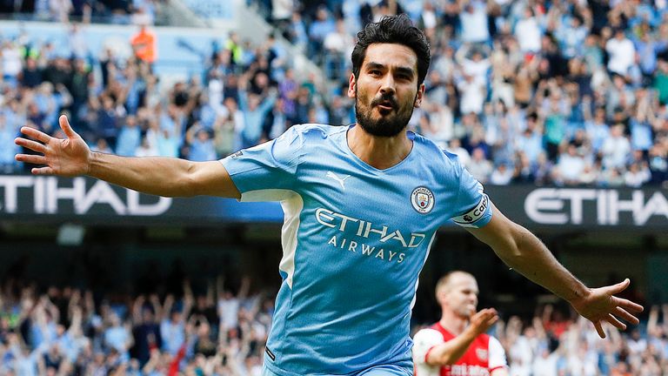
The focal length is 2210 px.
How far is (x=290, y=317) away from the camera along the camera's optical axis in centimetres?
1015

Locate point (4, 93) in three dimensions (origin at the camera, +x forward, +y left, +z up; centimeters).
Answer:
(3447, 514, 147)

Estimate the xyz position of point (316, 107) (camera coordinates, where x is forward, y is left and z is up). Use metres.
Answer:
(37.28, 0.30, 1.36)

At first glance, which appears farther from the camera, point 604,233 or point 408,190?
point 604,233

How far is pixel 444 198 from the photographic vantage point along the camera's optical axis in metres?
10.3

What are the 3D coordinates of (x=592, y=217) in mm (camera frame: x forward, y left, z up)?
(35469, -4155, -468)

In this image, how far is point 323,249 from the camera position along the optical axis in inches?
391

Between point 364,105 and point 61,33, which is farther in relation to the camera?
point 61,33

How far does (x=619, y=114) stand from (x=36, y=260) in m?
10.6

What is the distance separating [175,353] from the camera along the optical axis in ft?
105

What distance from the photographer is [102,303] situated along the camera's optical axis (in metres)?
33.7

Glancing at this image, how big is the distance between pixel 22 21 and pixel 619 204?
11877 millimetres

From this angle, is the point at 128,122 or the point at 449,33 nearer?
the point at 128,122

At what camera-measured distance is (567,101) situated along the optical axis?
38469 millimetres

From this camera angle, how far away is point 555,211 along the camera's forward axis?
115ft

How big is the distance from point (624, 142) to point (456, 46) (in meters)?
5.03

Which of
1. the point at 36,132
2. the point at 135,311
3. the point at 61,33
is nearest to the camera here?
the point at 36,132

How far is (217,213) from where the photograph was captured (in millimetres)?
34750

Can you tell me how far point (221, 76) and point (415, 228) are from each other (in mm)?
27431

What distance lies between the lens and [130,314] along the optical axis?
33.4 meters

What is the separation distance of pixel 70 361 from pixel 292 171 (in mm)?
21359

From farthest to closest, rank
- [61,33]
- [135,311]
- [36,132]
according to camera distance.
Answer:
[61,33], [135,311], [36,132]

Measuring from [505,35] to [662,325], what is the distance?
7.36 meters
